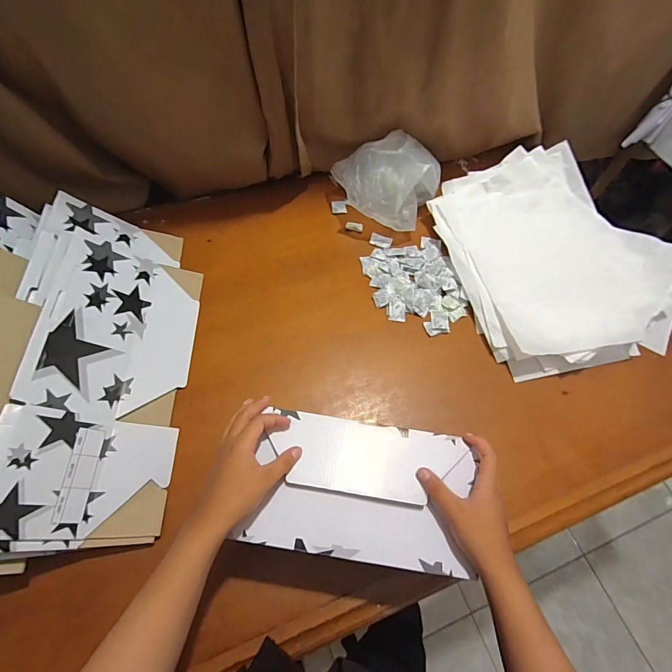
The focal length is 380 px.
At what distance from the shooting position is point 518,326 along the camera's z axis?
625 mm

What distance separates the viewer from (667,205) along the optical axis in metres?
1.384

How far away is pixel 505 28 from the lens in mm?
601

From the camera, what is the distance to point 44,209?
0.585 meters

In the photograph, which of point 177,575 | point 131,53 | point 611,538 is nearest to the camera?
point 177,575

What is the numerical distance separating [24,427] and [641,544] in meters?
1.595

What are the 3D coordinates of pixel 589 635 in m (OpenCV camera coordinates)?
(0.690, 0.813, 1.042)

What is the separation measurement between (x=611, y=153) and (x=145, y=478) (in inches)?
49.31

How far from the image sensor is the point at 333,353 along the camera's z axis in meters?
0.637

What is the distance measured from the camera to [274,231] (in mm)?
764

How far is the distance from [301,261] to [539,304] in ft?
1.410

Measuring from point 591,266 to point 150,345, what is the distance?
0.774 meters

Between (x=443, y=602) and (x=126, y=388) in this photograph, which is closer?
(x=126, y=388)

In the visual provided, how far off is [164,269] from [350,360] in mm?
353

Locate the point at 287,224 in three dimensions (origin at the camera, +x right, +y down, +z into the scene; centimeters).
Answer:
(-9.8, -22.5, 77.4)

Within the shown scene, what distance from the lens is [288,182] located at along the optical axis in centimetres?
81.3

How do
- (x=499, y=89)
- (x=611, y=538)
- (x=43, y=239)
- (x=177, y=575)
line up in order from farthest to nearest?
(x=611, y=538) > (x=499, y=89) > (x=43, y=239) > (x=177, y=575)

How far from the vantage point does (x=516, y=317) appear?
0.638m

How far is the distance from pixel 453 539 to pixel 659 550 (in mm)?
1241

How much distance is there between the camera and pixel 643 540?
1193 millimetres

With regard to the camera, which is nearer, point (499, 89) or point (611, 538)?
point (499, 89)

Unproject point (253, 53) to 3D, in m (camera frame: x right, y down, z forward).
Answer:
(-0.117, -0.402, 0.545)

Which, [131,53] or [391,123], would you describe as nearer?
[131,53]
